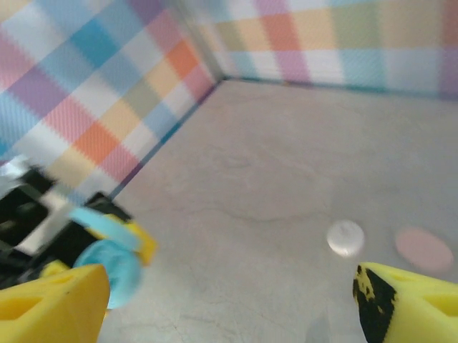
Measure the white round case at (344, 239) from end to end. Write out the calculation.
Actual size: about 4.9 cm
Edge pixels: (337, 253), (353, 222)
Size in pixels = sqrt((353 - 337)^2 + (253 - 222)^2) = 35 px
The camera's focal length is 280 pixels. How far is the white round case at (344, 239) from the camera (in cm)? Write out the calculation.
Depth = focal length * actual size / size in pixels = 280 * 4.9 / 35 = 39.2 cm
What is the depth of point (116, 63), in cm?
72.3
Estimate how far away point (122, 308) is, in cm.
51.9
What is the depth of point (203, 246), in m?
0.518
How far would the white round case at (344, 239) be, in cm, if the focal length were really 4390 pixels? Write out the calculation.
Depth = focal length * actual size / size in pixels = 4390 * 4.9 / 35 = 614.6 cm
